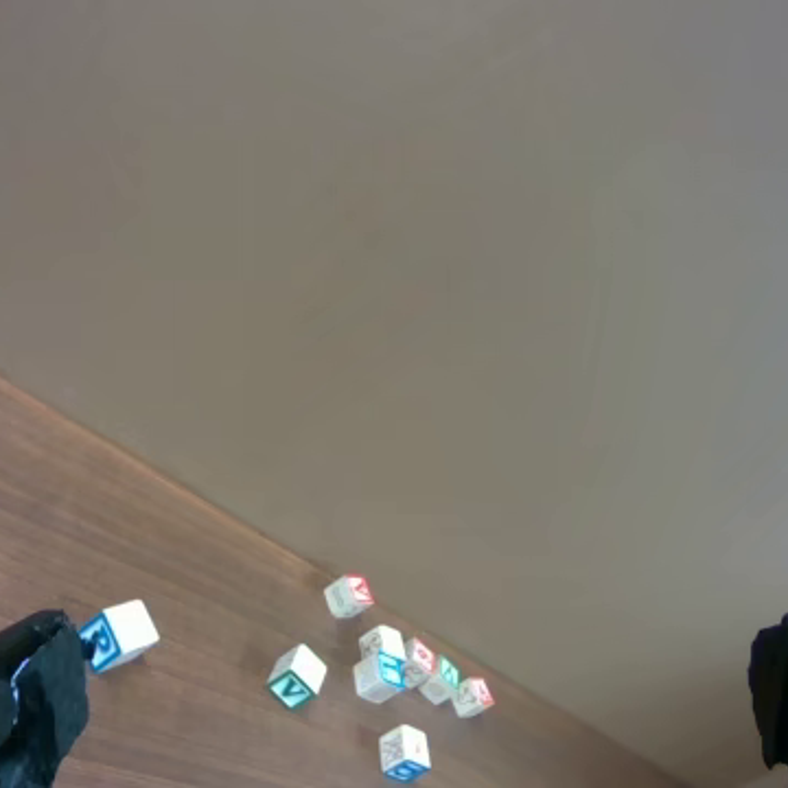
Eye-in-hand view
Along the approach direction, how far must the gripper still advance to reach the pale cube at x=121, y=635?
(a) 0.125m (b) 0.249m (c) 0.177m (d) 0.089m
b
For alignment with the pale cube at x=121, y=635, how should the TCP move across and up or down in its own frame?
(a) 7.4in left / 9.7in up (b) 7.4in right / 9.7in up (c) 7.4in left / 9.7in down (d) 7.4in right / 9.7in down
c
